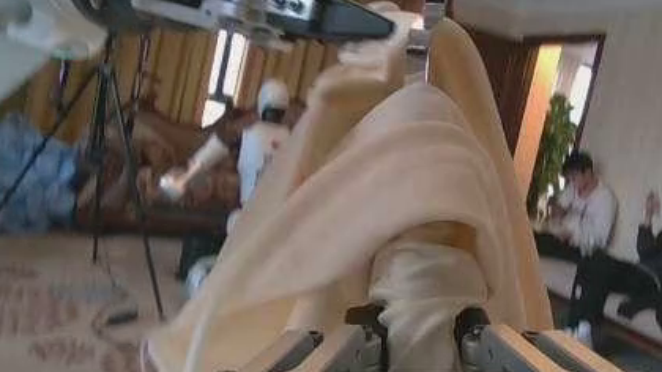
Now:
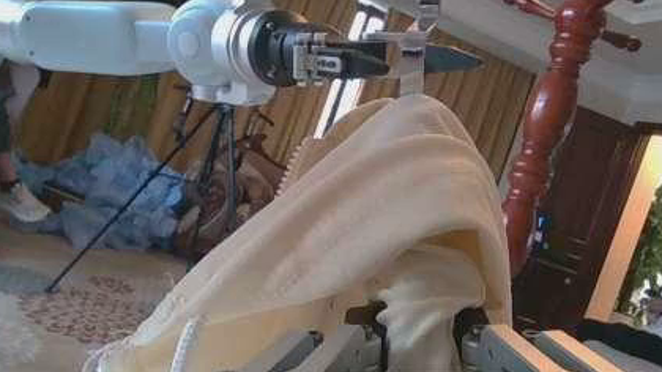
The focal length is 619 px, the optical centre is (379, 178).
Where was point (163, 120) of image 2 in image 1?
[40, 92]
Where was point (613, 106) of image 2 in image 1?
[502, 23]
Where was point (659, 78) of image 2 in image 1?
out of view
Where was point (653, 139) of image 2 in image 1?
[542, 50]
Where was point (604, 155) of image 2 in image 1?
[498, 71]
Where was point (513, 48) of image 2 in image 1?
out of view
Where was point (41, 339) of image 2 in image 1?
out of view
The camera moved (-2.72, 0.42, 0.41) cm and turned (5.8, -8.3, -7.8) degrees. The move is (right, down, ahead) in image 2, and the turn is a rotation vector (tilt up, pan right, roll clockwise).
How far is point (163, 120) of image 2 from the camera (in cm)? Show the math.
Match in image 1: (40, 92)
Lens distortion: small
Without the rotation = (40, 92) rotated by (-5.8, 8.3, 7.8) degrees = (161, 123)
Disparity in y = 123 - 120 = 3 px, too small to triangulate
Depth ~ 435.4 cm
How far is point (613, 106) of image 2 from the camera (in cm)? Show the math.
Match in image 1: (502, 23)
Lens distortion: small
Without the rotation = (502, 23) rotated by (-5.8, 8.3, 7.8) degrees = (612, 108)
Disparity in y = 108 - 106 = 2 px, too small to triangulate
Depth ~ 532.1 cm
